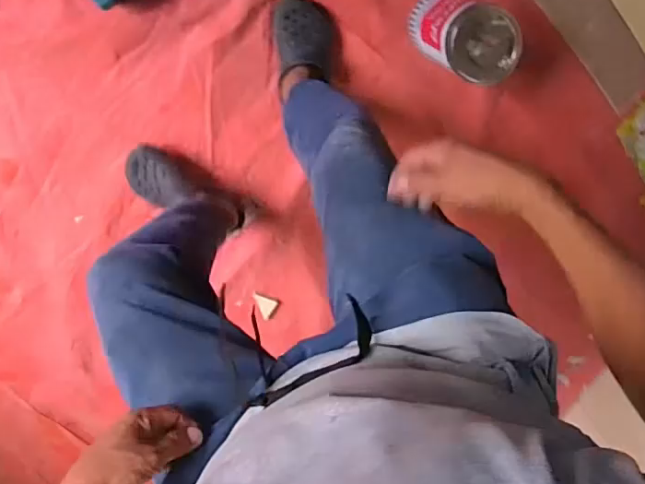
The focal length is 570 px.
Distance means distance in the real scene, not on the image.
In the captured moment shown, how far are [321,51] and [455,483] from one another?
101.1cm

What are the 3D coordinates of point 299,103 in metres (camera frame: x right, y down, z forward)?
(-0.039, -0.247, 0.992)

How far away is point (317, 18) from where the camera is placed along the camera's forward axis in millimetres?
1080

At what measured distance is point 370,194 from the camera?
2.092 ft

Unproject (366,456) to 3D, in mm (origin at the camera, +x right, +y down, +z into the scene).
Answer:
(25, 116, 292)

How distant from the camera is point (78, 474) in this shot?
17.64 inches

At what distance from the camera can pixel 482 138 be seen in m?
1.357

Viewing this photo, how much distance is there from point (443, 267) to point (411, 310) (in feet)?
0.206

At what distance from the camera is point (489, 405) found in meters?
0.385

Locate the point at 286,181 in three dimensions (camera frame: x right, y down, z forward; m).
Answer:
(-0.080, -0.135, 1.271)

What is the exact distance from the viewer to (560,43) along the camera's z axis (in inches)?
48.41

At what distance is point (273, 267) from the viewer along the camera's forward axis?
140.9 centimetres

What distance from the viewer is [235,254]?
1340 mm

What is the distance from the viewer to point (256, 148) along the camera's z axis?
1208 mm
